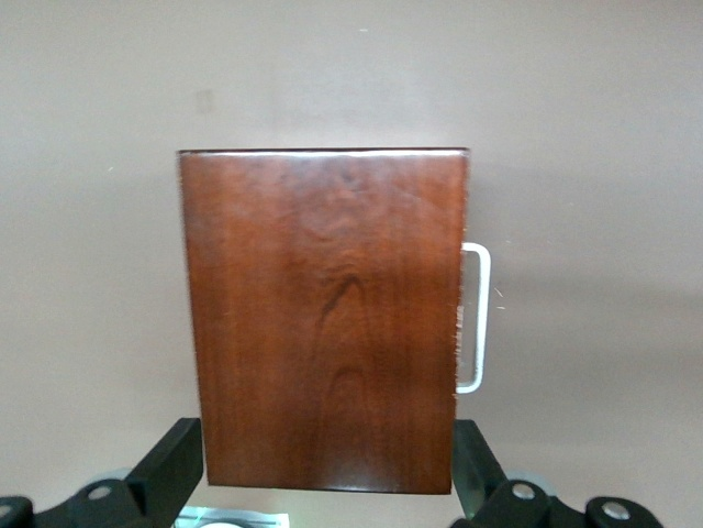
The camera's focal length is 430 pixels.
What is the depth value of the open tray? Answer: Open tray not found.
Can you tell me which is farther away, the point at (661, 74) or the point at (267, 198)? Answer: The point at (661, 74).
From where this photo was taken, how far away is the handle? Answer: 604 mm.
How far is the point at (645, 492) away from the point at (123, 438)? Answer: 818 mm.
